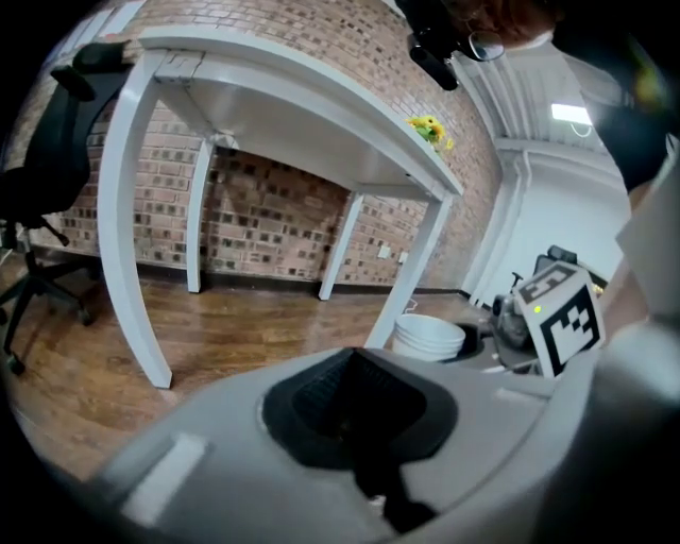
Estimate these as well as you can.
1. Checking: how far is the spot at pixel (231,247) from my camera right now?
64.7cm.
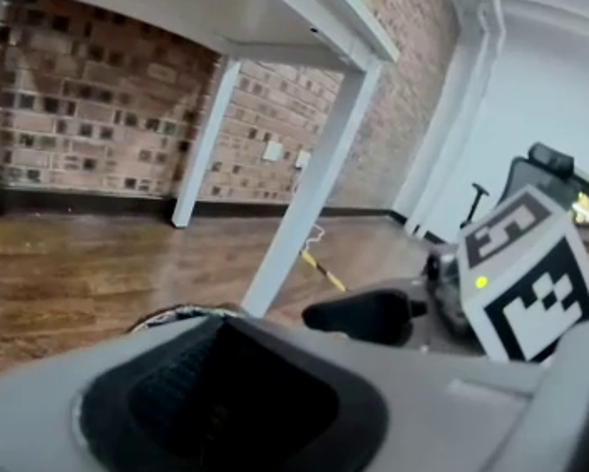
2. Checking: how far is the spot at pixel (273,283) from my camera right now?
62.5cm.
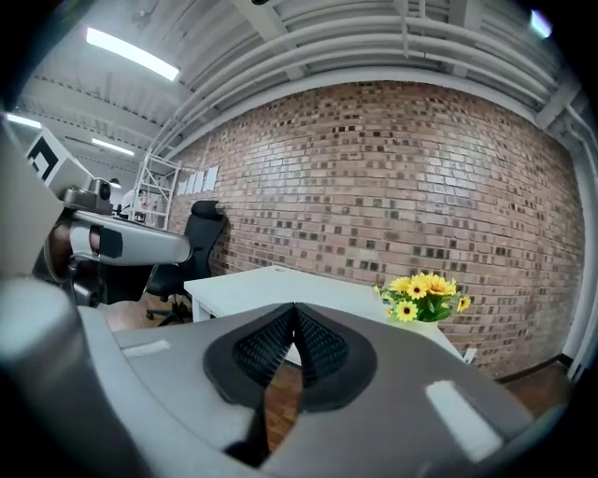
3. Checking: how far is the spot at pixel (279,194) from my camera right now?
96.4cm.
